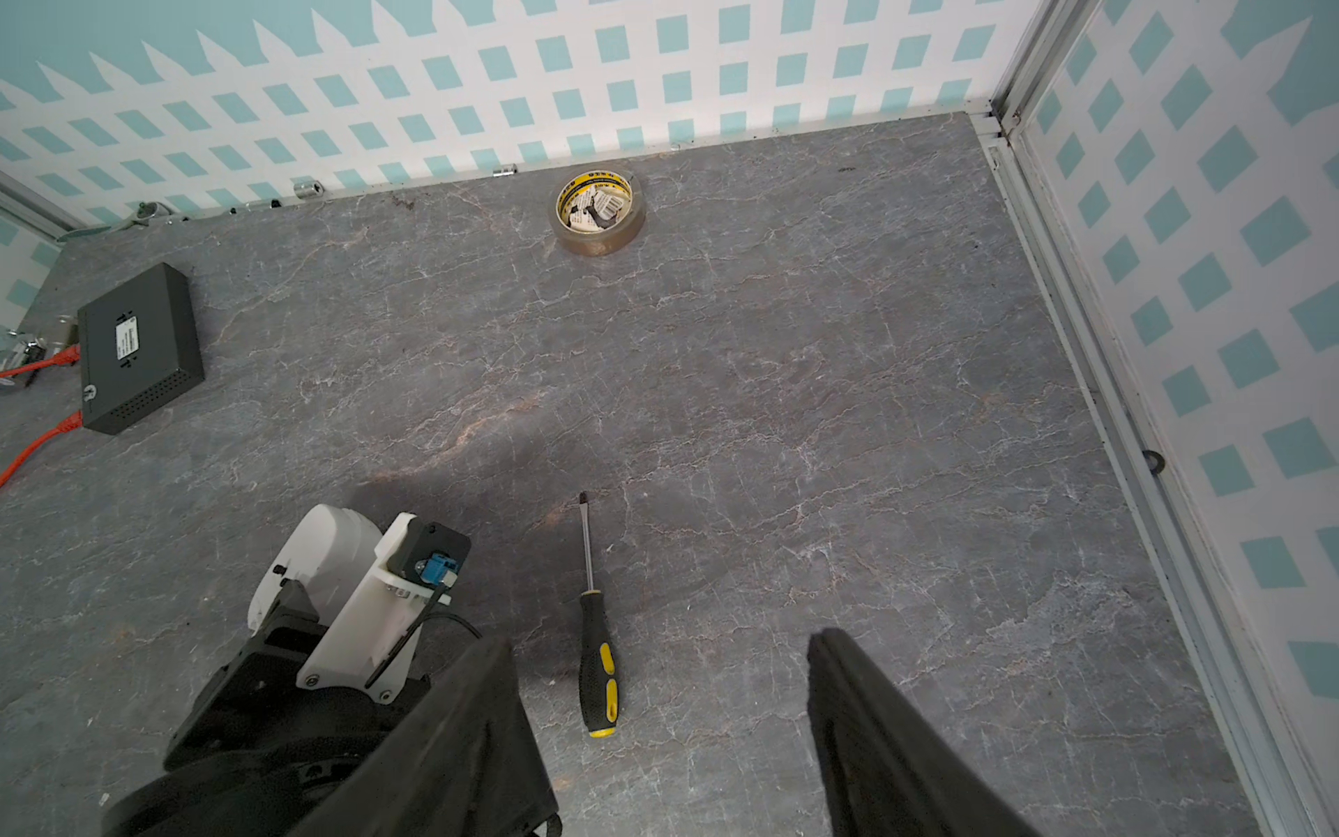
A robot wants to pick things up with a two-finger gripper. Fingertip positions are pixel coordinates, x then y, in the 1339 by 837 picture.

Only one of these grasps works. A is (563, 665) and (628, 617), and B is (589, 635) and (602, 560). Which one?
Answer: A

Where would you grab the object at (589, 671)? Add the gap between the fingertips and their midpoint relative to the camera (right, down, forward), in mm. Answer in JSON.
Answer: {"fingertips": [[571, 631], [626, 624]], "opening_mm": 41, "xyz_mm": [-44, 152, 343]}

